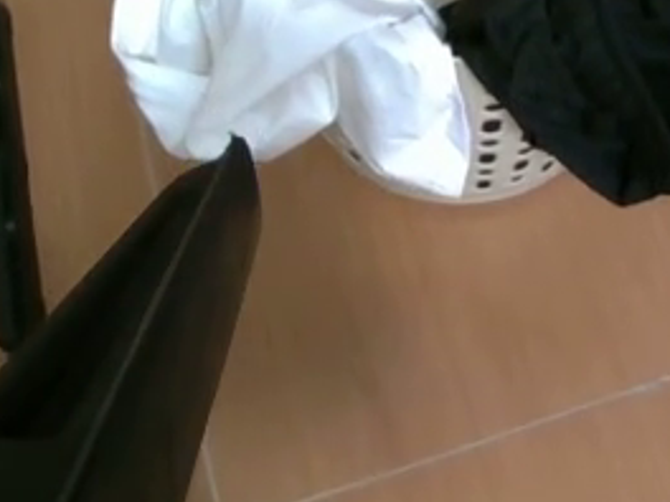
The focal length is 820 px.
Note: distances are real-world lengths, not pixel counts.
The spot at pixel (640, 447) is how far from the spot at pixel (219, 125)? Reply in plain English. It's about 46.2 cm.
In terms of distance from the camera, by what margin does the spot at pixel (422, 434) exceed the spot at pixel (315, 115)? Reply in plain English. Roughly 20.0 cm.
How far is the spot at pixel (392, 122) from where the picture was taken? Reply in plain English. It's roughly 54.3 cm from the lens.
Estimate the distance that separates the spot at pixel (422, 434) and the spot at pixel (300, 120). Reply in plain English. Best guess: 33.5 cm.
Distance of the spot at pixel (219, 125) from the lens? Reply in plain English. It's roughly 54.8 cm from the lens.
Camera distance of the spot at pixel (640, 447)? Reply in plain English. I'd estimate 71.2 cm.
